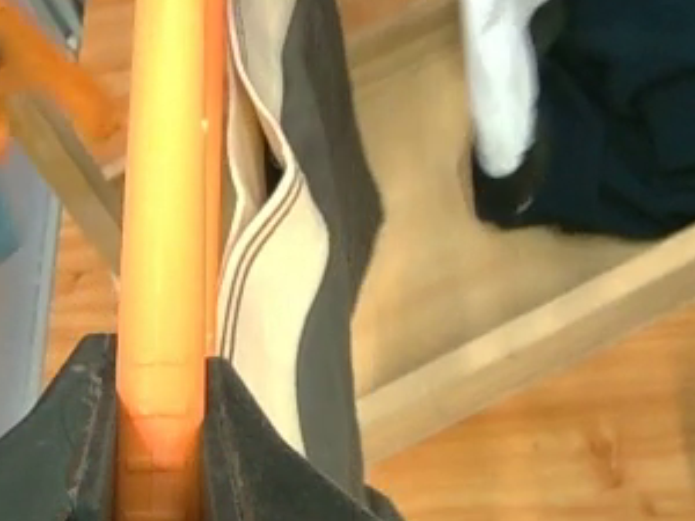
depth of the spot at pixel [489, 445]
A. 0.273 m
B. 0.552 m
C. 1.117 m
B. 0.552 m
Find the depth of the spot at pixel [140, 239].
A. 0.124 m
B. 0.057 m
A. 0.124 m
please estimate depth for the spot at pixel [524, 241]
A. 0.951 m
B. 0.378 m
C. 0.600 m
C. 0.600 m
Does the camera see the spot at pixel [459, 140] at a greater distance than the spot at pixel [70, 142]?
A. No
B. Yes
B. Yes
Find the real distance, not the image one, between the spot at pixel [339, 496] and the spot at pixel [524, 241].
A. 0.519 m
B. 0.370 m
A. 0.519 m
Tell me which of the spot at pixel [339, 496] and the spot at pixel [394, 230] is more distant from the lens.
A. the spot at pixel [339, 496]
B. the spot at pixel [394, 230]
B. the spot at pixel [394, 230]
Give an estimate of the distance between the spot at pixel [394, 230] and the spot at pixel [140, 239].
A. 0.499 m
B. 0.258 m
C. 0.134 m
A. 0.499 m
